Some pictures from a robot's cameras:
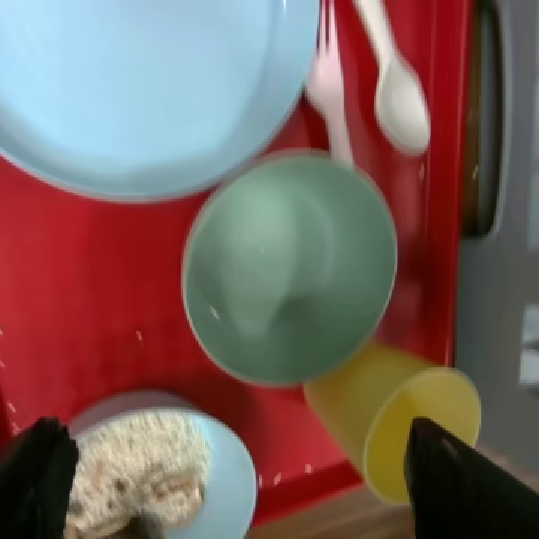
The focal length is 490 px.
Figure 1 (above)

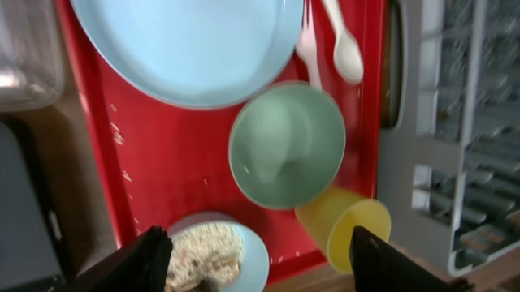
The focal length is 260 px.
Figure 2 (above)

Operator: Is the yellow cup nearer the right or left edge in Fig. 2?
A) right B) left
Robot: A)
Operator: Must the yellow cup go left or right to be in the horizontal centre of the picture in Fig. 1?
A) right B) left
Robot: B)
